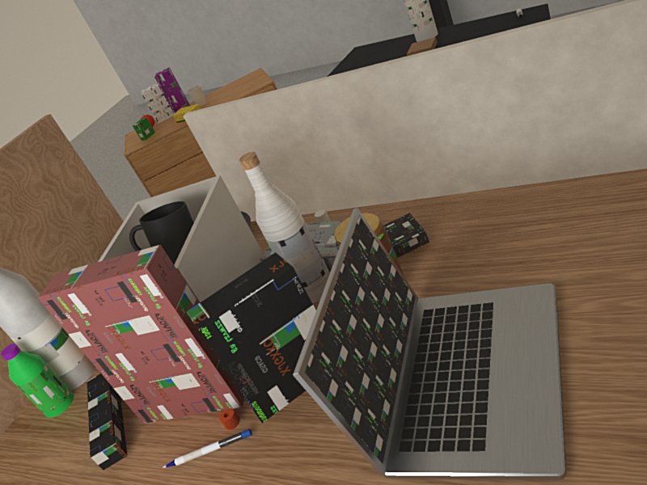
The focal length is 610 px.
(1) Could you estimate how far the box at <142, 335> is from the camera? Give it in centimeters. Tell me briefly.
Solution: The scene depth at the box at <142, 335> is 92cm.
(2) Please tell me the depth of the mug at <165, 228> as seen from the camera. Give it in centimeters. Use a full sentence.
Solution: From where the picture was taken, the mug at <165, 228> is about 111cm away.
(3) Which is nearer to us in this shot, pixel <496, 367> or pixel <330, 86>? Use a full sentence.
Solution: In the depth comparison of pixel <496, 367> and pixel <330, 86>, the closer one is pixel <496, 367>.
(4) How do pixel <286, 320> and pixel <602, 102> compare, which is closer to the camera? Use a full sentence.
Solution: Checking pixel <286, 320> against pixel <602, 102>, the one with less depth is pixel <286, 320>.
(5) depth of pixel <46, 132>
Give it in centimeters. Use a full sentence.
Solution: From where the picture was taken, pixel <46, 132> is about 150cm away.
